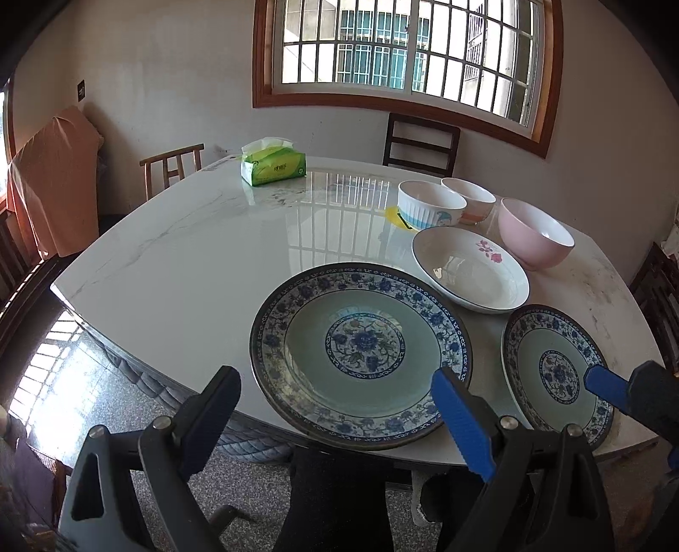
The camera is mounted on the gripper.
[request] In terms of distance to the camera, which is greater: the worktop seen at [191, 255] or the large blue-patterned plate seen at [361, 355]?
[reply] the worktop
[request] What is the depth value of the point at [397, 220]? (Unit: metres) Round it.
[reply] approx. 0.42 m
[request] What's the distance from my viewpoint to the point at [237, 490]? (Unit: metres) Round it.
[reply] approx. 0.61 m
[request] Please report the distance between the lens and the point at [190, 212]. (Unit: metres) Round it.
[reply] approx. 0.42 m
